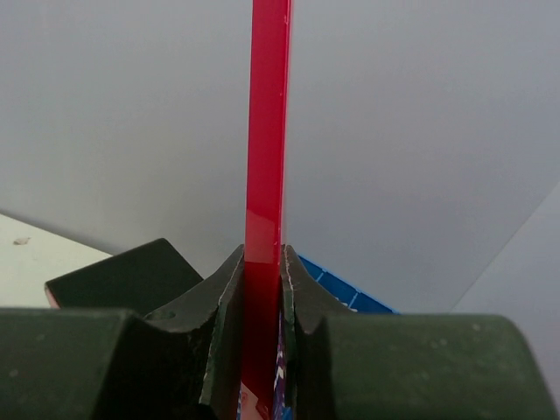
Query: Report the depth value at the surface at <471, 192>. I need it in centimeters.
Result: 52.3 centimeters
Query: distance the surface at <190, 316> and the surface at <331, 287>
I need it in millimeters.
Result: 424 millimeters
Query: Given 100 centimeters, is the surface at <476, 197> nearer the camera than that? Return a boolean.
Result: true
